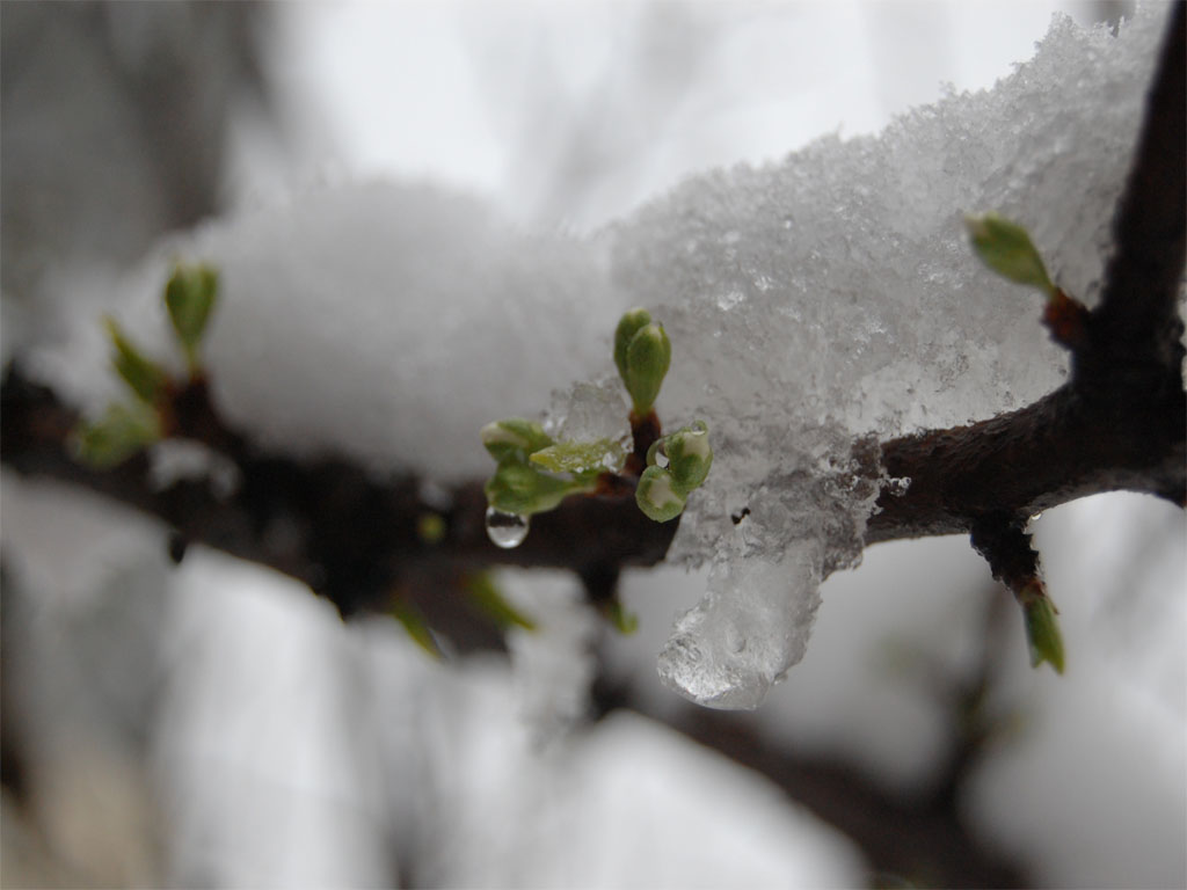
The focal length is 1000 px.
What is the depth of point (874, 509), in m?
0.072
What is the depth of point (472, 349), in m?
0.100
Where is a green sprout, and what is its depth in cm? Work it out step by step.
Location: (587, 460)
Opposite edges: (489, 510), (703, 423)
Size in the image = √((703 − 489)² + (510 − 423)²) = 231 px
Real size ≈ 1.7 cm
Depth = focal length × real size / size in the image = 1000 × 1.7 / 231 = 7.4 cm
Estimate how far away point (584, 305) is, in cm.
9.1
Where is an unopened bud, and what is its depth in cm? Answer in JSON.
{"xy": [1007, 250], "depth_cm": 6.0}
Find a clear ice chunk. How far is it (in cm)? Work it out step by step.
Location: (744, 629)
Opposite edges: (684, 695), (821, 546)
Size in the image = √((821 − 684)² + (695 − 546)²) = 202 px
Real size ≈ 1.4 cm
Depth = focal length × real size / size in the image = 1000 × 1.4 / 202 = 6.9 cm
